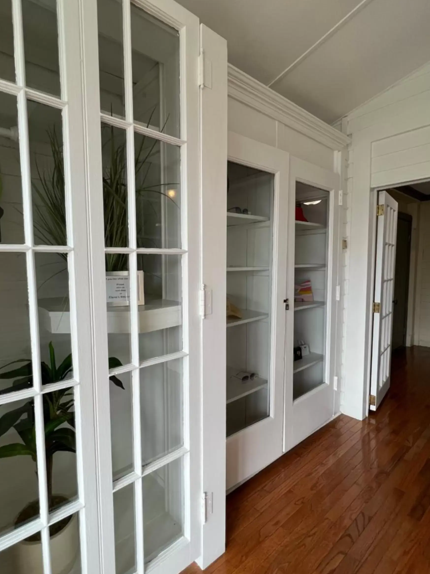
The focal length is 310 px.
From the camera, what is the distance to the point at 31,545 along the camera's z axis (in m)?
1.02

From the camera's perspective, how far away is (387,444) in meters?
2.59

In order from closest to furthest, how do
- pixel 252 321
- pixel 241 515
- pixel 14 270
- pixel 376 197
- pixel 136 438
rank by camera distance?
pixel 14 270 → pixel 136 438 → pixel 241 515 → pixel 252 321 → pixel 376 197

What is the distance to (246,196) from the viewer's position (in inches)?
83.2

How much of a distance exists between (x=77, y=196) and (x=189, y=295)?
1.86 ft

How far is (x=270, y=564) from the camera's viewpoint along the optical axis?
59.6 inches

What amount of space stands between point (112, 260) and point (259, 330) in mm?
1357

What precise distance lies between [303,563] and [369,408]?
6.24ft

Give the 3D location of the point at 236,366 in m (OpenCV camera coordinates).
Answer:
(0.14, 0.55, 2.20)

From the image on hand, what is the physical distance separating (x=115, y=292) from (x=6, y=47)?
0.81 meters

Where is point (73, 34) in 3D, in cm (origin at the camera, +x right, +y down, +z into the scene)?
(-45, -79, 96)

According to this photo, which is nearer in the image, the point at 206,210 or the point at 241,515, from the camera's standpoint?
the point at 206,210

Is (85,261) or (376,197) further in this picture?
(376,197)

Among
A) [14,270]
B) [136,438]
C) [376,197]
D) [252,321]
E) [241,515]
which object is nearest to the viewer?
[14,270]

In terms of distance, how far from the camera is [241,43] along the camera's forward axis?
187 cm

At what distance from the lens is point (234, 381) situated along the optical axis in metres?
2.16

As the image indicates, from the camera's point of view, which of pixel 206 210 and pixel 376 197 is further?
pixel 376 197

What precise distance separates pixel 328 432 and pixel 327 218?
178cm

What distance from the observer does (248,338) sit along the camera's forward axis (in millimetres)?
2240

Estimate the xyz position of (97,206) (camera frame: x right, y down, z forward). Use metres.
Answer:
(-0.40, -0.27, 1.03)

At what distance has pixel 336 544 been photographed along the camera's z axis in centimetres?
165

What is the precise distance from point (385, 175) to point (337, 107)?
704 millimetres

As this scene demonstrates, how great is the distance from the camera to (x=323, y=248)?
270 centimetres
